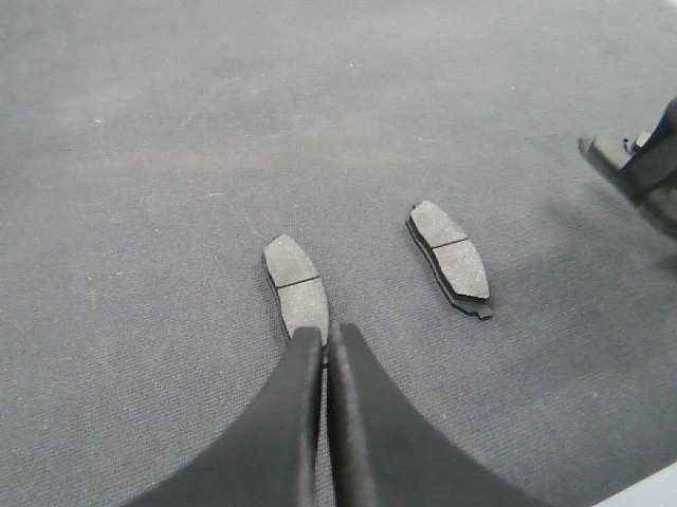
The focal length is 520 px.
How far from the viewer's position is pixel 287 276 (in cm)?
38.0

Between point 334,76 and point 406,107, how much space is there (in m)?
0.094

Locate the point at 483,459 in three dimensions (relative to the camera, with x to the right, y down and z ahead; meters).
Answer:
(0.094, 0.134, 0.312)

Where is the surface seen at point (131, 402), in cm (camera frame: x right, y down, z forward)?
(-12.1, 10.6, 32.9)

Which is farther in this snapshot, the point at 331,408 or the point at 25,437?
the point at 25,437

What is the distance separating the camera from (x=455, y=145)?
50.5cm

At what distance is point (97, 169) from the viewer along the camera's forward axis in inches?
18.63

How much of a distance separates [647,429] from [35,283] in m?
0.425

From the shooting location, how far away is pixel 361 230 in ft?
1.403

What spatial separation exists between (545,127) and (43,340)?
0.479 meters

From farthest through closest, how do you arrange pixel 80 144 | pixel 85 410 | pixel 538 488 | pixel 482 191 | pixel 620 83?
pixel 620 83 > pixel 80 144 > pixel 482 191 > pixel 85 410 > pixel 538 488

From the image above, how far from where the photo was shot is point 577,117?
53.7cm

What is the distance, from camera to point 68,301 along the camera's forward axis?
1.238 feet

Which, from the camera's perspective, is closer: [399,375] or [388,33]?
[399,375]

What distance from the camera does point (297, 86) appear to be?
571 millimetres

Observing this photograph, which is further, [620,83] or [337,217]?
[620,83]

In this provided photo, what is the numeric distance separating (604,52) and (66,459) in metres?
0.679

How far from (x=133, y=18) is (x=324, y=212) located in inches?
16.65

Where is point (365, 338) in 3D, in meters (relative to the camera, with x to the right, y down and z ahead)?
(0.028, 0.073, 0.362)

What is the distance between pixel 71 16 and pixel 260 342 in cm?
54.9

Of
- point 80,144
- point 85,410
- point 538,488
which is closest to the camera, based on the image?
point 538,488

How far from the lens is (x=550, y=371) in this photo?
13.72 inches

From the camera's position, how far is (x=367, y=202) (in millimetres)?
450
